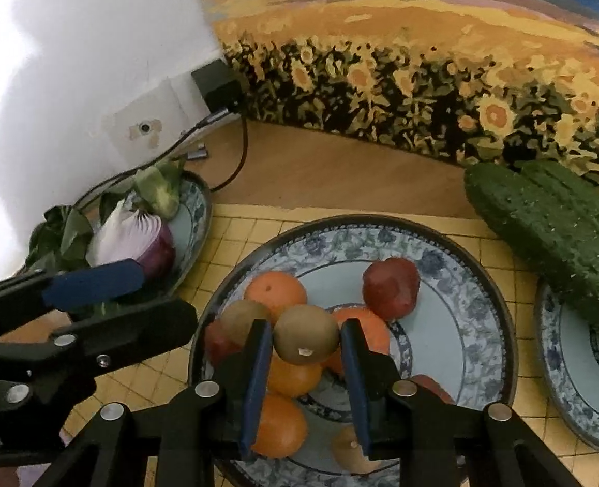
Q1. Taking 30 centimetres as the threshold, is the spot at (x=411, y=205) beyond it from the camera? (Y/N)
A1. N

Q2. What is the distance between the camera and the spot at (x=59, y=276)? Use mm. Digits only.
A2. 126

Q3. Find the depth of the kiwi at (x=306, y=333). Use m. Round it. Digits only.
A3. 0.12

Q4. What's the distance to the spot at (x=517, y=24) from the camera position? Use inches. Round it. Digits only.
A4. 5

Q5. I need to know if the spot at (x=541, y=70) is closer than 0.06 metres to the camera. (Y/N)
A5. N

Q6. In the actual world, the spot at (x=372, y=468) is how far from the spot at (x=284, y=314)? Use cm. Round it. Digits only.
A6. 8

